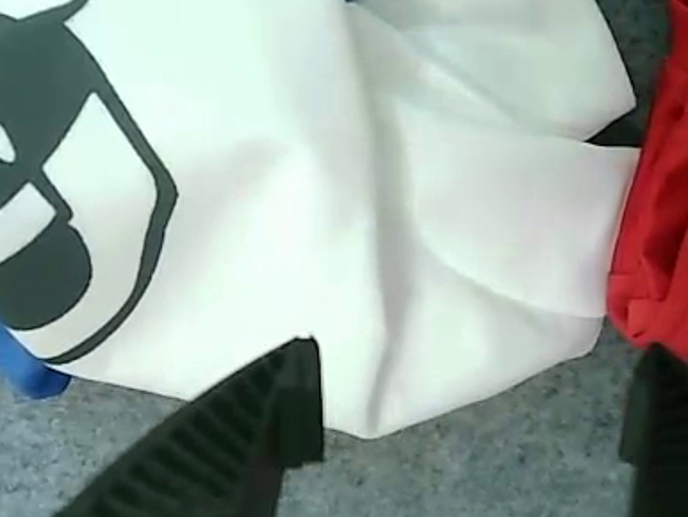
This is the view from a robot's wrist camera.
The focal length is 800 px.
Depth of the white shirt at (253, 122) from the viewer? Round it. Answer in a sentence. The distance between the lens and the white shirt at (253, 122) is 16 cm.
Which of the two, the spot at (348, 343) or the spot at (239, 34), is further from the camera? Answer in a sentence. When the spot at (348, 343) and the spot at (239, 34) are compared by camera distance, the farther is the spot at (348, 343).
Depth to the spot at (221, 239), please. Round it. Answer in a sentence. Measured from the camera, the spot at (221, 239) is 17 cm away.
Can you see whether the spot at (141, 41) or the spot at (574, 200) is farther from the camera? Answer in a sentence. Seen from the camera, of the spot at (141, 41) and the spot at (574, 200) the further one is the spot at (574, 200).
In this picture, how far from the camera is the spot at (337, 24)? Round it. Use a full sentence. The distance from the camera to the spot at (337, 24) comes out to 17 cm.
